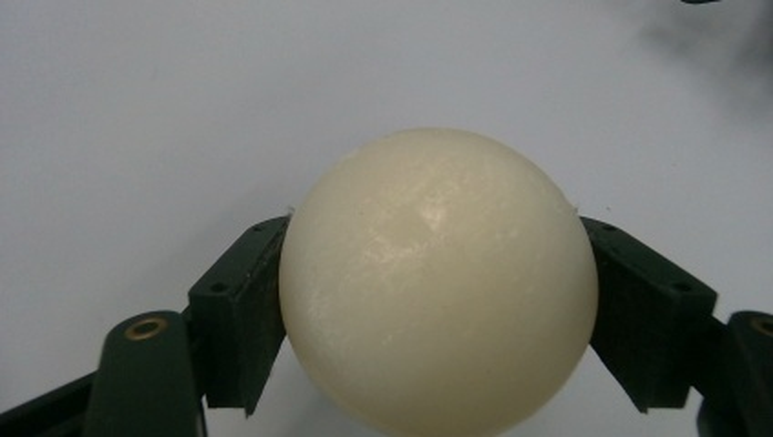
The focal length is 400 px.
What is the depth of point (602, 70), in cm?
20.6
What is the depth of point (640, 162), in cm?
18.5
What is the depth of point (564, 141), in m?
0.188
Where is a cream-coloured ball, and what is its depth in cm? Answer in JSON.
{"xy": [438, 292], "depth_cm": 6.7}
